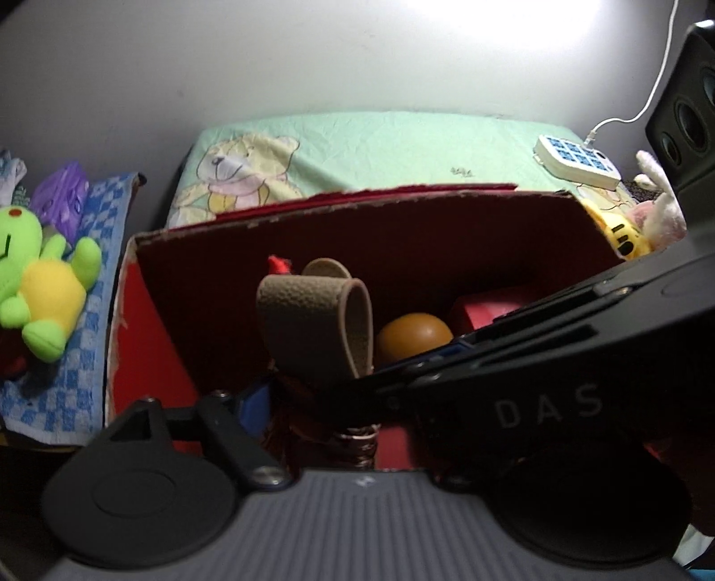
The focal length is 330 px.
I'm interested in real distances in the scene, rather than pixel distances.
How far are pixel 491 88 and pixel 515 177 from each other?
0.229 metres

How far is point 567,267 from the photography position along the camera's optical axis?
0.218 metres

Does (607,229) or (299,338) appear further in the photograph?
(607,229)

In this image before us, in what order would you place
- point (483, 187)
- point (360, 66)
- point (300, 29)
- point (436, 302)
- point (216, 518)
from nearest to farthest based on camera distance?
point (216, 518) → point (483, 187) → point (436, 302) → point (300, 29) → point (360, 66)

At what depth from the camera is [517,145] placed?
19.43 inches

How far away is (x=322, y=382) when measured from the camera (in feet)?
0.425

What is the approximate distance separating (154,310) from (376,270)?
0.137 m

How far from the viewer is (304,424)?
13.7 cm

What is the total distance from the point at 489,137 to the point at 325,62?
0.298m

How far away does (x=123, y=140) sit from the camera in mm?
409

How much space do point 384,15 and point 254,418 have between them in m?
0.540

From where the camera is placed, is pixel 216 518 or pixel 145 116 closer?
pixel 216 518

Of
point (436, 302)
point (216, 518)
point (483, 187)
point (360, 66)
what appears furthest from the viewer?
point (360, 66)

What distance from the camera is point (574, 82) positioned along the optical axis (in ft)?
1.624

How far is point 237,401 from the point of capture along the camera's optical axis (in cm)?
10.7

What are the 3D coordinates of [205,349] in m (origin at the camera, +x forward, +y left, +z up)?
(0.214, 0.116, -0.037)

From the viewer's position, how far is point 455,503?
53mm

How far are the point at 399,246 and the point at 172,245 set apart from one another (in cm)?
12.9

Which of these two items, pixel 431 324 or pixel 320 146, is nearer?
pixel 431 324

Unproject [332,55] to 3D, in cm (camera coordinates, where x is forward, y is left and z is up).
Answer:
(41.3, 5.7, 37.2)

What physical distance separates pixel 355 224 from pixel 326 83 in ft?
1.360

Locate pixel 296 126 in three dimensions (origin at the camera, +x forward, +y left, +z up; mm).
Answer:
(460, 113, 265)

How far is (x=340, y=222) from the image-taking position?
6.73 inches
